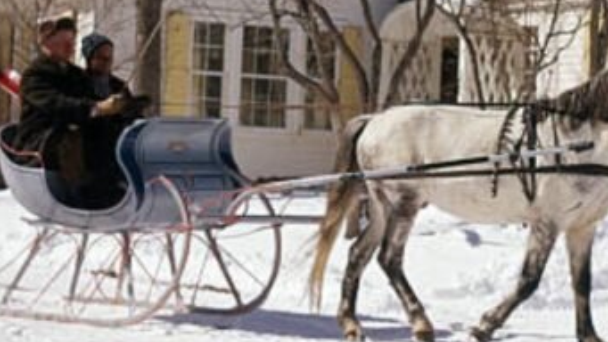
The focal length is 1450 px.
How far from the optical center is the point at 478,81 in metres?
15.8

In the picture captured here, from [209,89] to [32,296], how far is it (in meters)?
12.7

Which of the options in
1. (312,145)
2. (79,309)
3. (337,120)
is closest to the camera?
(79,309)

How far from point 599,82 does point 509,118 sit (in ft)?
2.01

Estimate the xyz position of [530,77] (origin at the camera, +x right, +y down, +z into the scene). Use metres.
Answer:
(2.48, -1.03, 15.80)

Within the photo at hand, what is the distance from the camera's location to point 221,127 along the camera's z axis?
10.2 meters

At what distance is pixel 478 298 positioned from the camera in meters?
11.8

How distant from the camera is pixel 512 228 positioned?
1478 centimetres

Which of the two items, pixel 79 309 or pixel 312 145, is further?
pixel 312 145

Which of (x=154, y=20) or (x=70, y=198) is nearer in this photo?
(x=70, y=198)

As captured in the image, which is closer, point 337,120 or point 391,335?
point 391,335

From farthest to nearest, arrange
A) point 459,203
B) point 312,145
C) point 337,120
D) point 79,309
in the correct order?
point 312,145, point 337,120, point 79,309, point 459,203

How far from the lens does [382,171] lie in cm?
910

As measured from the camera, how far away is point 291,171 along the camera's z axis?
24.2 meters

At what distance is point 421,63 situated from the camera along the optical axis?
22.2 metres

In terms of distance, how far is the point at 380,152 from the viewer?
9447 mm

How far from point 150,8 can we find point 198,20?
599cm

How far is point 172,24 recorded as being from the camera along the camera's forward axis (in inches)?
918

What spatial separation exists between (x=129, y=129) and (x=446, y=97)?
14.0 meters

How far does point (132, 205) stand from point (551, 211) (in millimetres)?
2852

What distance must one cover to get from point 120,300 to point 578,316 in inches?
130

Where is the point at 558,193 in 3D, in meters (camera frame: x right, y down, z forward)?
(1.48, 0.13, 8.40)

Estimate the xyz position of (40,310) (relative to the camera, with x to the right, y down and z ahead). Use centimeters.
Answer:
(-179, 95, 1021)
